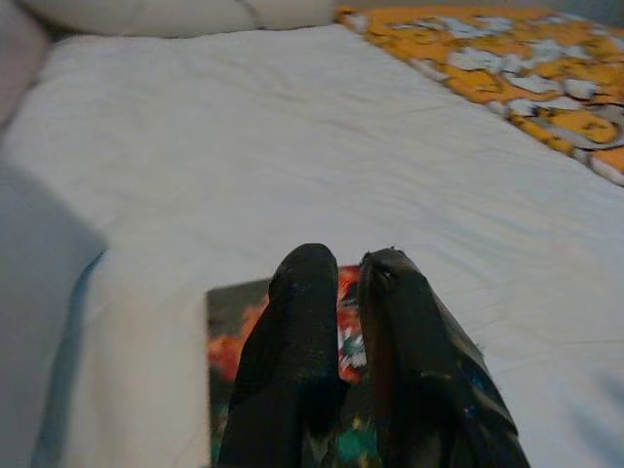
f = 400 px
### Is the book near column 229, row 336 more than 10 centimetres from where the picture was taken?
Yes.

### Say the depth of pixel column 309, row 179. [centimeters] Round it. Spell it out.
Forty-eight centimetres.

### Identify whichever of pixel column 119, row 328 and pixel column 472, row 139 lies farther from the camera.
Pixel column 472, row 139.

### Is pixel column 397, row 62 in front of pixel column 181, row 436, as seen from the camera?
No.

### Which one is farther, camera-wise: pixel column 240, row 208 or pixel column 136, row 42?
Pixel column 136, row 42.

